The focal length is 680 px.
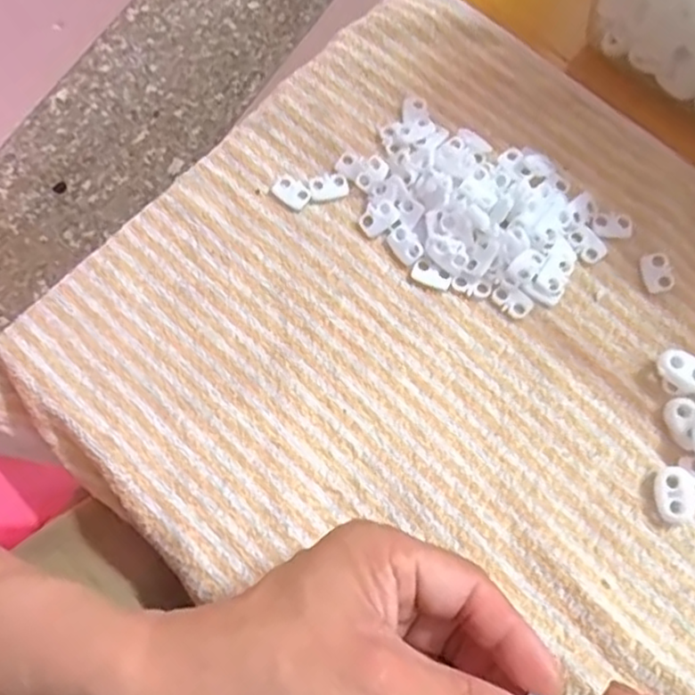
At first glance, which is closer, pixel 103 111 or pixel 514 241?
pixel 514 241

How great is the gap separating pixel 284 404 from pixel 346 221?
0.304 ft

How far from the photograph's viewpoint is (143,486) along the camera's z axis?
0.948 feet

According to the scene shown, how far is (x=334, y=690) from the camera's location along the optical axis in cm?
19.2

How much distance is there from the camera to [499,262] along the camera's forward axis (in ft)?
0.999

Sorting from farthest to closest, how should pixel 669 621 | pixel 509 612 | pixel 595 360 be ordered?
pixel 595 360 > pixel 669 621 > pixel 509 612

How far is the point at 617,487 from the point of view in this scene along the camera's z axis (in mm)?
284

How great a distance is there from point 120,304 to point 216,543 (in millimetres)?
118

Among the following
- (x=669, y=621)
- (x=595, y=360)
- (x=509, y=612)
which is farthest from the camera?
(x=595, y=360)

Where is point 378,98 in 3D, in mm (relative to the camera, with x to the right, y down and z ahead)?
(16, -126, 341)

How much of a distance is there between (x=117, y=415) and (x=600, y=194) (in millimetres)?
245

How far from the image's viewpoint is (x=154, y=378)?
303mm

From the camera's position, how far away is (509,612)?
9.09 inches

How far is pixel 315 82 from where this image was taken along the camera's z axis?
0.346m

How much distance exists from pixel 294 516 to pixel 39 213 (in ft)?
2.506

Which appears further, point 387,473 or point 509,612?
point 387,473

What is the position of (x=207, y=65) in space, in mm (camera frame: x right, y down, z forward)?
(-199, -401, 960)

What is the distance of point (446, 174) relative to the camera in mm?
316

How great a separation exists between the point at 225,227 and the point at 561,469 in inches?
7.42

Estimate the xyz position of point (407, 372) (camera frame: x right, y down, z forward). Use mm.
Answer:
(27, 11, 301)

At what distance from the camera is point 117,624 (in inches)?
8.27

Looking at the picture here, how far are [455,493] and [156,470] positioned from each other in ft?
0.422
